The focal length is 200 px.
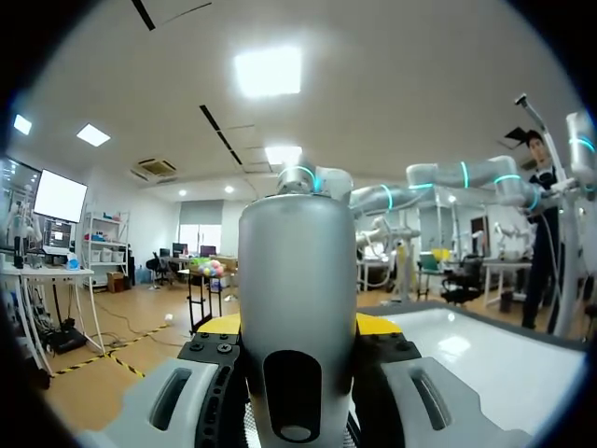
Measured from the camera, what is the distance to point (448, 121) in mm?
1821

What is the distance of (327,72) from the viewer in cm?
144.7

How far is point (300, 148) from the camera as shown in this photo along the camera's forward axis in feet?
10.001

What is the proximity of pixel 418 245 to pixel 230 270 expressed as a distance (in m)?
4.527

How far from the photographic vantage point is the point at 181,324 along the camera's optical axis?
1.988m

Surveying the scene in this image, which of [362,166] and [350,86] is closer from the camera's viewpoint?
[350,86]

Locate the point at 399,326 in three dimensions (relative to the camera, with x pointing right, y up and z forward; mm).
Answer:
(276, -271, 468)

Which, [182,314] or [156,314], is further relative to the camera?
[182,314]

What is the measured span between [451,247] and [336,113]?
13.955 feet

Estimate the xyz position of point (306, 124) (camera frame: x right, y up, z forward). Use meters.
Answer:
(0.046, 1.431, 2.387)

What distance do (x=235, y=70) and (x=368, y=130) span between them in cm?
190.5

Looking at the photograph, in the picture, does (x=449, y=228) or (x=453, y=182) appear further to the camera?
(x=449, y=228)

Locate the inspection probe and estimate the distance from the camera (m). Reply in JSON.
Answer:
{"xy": [297, 281], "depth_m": 0.071}

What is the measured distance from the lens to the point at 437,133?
7.107 feet

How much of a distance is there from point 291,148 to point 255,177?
4.319 feet

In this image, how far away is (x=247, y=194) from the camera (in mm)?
5002

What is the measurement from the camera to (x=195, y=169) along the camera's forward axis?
11.445 ft

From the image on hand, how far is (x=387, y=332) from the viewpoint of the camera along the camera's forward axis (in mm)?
74
